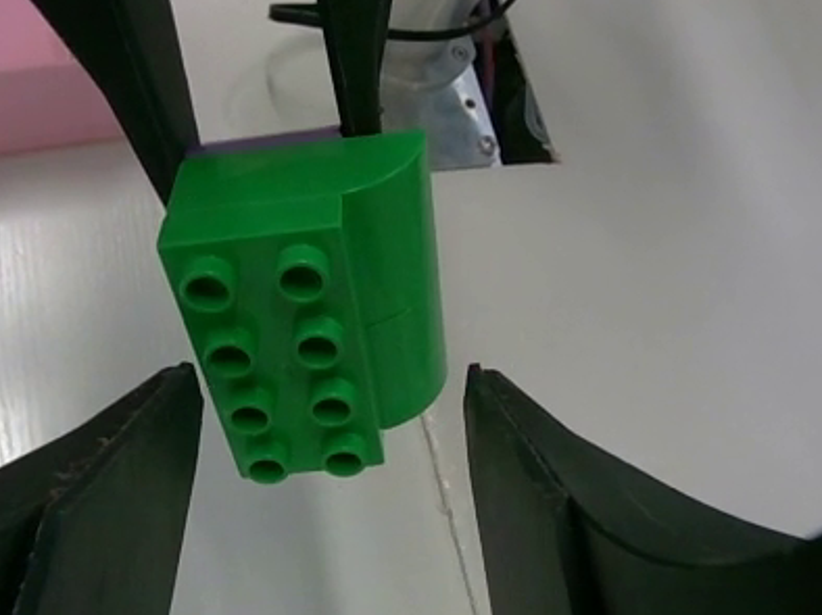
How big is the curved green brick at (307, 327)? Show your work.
Actual size: about 6.4 cm
Opposite edges: (286, 148), (325, 469)
Size in the image = sqrt((325 - 286)^2 + (469 - 148)^2) = 323 px
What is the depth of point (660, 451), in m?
0.456
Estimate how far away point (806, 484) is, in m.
0.481
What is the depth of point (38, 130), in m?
0.385
